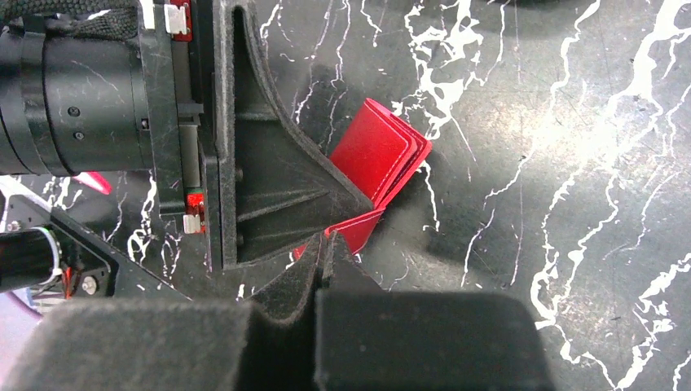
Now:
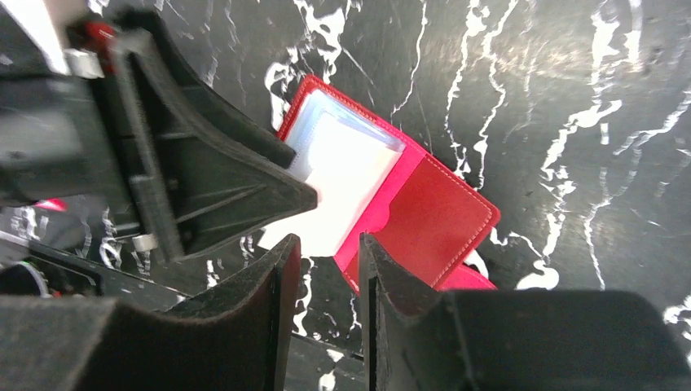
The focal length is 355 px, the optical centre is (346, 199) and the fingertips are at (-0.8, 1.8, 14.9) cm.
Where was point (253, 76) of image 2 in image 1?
[346, 116]
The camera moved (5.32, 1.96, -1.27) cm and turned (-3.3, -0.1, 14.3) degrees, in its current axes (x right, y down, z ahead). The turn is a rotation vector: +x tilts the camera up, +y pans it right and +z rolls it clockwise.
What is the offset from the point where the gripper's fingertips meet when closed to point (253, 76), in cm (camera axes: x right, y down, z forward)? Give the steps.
Match in image 1: (346, 116)
Lens distortion: small
With the camera's turn undone = (346, 116) rotated by (3.3, 0.1, -14.3) degrees = (323, 97)
Parallax in x = 323 - 253 = 70 px
Pixels from centre = 323 - 346 = -23 px
Depth = (focal length × move right - pixels from centre × move ahead) / parallax = (355 × 5.32 - (-23) × (-1.27)) / 70 = (1888.6 - 29.21) / 70 = 1859.39 / 70 = 26.6 cm
Right of the camera = (x - centre x) × depth / focal length = (253 - 346) × 26.6 / 355 = -7.0 cm
Down from the camera = (y - centre y) × depth / focal length = (76 - 199) × 26.6 / 355 = -9.2 cm
From the fingertips = (right, down, depth) - fingertips = (-7.0, -9.2, 26.6) - (-0.8, 1.8, 14.9) = (-6.2, -11.0, 11.7) cm
Between the fingers? no
